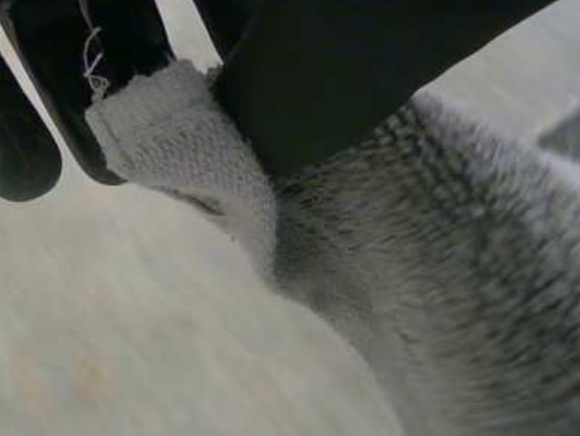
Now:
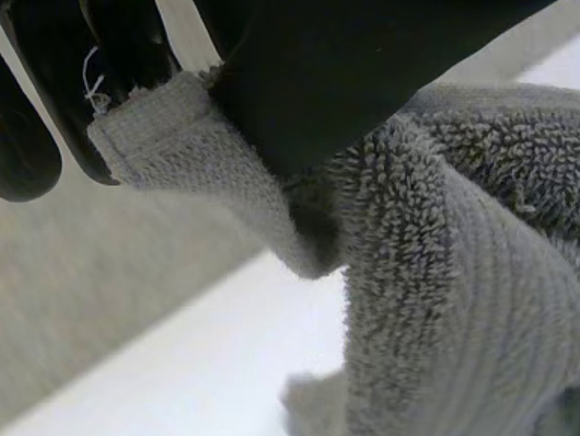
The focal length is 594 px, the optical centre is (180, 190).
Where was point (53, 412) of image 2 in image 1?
out of view
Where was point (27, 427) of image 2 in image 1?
out of view
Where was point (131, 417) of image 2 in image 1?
out of view
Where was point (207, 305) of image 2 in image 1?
out of view
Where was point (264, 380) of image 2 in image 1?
out of view
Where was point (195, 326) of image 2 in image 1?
out of view
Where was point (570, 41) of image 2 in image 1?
out of view
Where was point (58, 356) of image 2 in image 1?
out of view
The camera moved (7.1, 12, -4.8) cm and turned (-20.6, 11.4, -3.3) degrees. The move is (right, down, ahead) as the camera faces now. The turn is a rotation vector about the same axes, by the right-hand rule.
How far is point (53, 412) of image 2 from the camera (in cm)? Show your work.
Match in image 1: out of view, so can't triangulate
Depth ≈ 64.3 cm
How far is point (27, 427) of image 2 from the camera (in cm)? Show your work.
Match in image 1: out of view, so can't triangulate
Depth ≈ 64.3 cm
